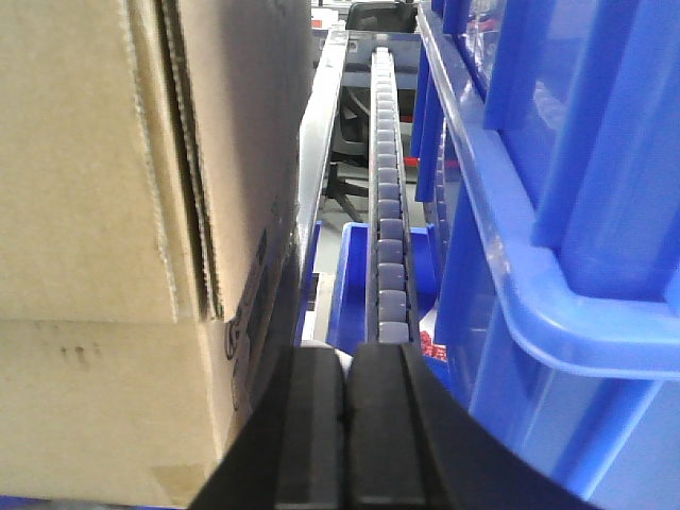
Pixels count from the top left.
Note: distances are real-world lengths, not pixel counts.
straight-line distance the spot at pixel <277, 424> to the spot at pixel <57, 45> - 10 centimetres
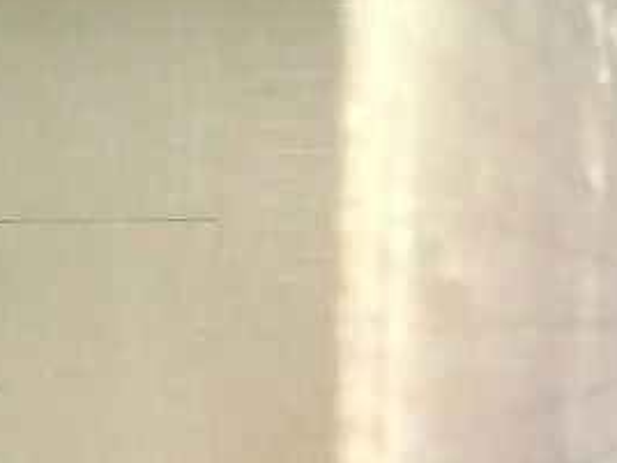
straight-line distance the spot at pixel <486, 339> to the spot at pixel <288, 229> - 26 centimetres
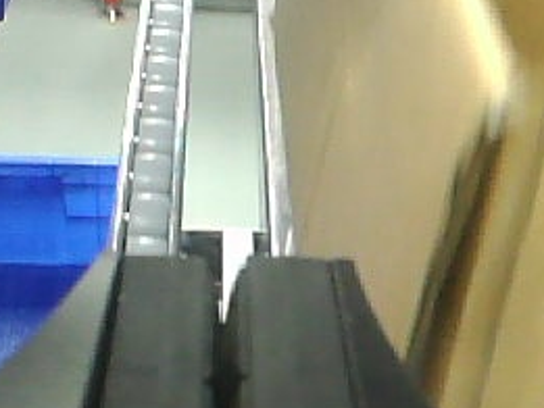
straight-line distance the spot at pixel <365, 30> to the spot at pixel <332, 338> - 20 centimetres
